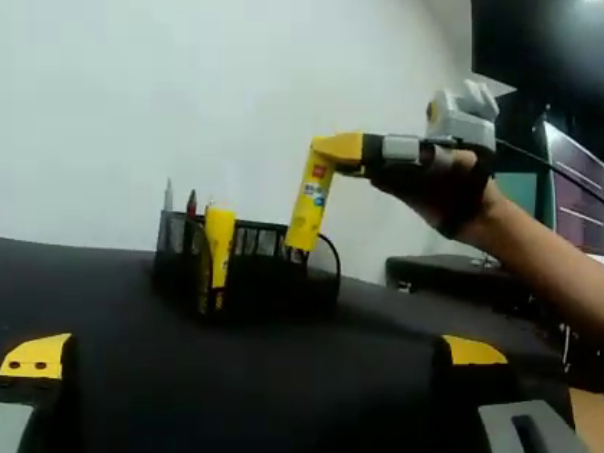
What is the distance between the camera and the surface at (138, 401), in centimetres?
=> 13.2cm
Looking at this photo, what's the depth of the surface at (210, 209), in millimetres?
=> 299mm
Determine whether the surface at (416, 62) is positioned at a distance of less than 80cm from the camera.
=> nope
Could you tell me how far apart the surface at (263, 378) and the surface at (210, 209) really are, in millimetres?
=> 176mm
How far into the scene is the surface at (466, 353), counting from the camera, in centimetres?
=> 10.1cm
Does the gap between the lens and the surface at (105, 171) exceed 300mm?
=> yep
